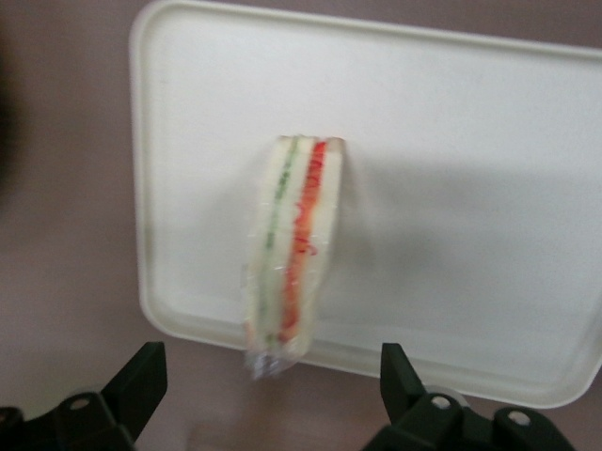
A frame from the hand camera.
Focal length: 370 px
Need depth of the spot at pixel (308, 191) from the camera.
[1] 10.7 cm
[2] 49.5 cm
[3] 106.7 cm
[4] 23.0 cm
4
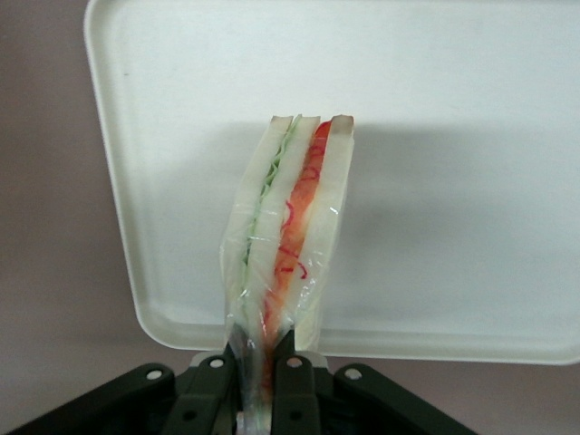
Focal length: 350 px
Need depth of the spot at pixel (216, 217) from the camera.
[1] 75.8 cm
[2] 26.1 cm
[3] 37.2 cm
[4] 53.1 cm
2
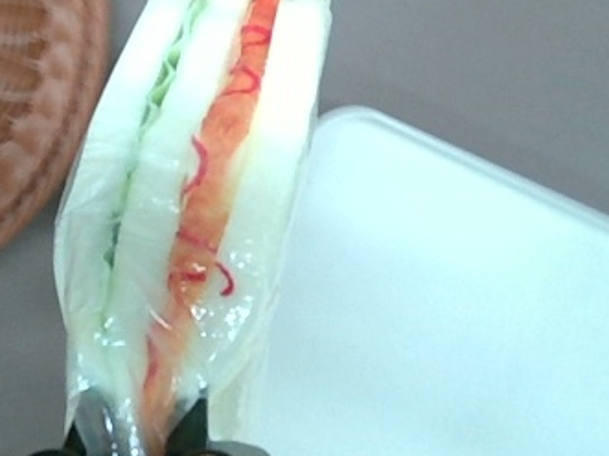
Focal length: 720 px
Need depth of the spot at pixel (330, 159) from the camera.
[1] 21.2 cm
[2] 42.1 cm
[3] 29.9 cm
2
